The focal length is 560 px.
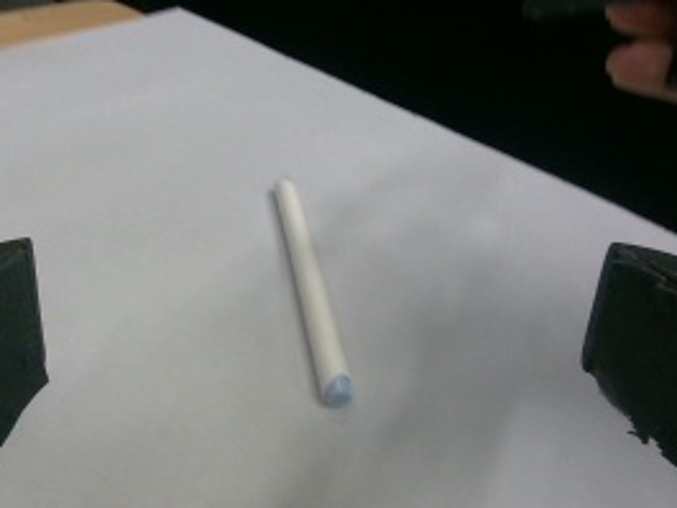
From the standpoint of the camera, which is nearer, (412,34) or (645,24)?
(645,24)

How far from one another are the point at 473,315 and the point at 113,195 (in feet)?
0.638

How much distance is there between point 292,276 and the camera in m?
0.271

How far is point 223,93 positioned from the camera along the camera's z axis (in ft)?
1.321

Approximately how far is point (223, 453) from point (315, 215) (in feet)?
0.520

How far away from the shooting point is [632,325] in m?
0.082

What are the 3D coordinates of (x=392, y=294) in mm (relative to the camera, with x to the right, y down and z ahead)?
(26, 20, 284)

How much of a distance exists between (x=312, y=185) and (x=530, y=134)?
66.9 cm

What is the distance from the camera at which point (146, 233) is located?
26.2cm

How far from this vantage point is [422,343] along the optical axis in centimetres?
26.5

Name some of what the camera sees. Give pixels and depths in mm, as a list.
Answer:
- stick [310,289]: 252 mm

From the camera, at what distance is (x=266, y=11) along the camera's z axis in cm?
110.2

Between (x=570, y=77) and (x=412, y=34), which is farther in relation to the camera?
(x=412, y=34)

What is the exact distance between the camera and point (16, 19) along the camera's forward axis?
0.442 m

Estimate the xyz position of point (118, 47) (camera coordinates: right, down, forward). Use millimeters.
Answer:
(-173, -164, 414)

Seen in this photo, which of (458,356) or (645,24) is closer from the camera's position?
(645,24)

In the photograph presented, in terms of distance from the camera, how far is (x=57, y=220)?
250mm

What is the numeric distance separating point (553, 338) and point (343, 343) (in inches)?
4.55
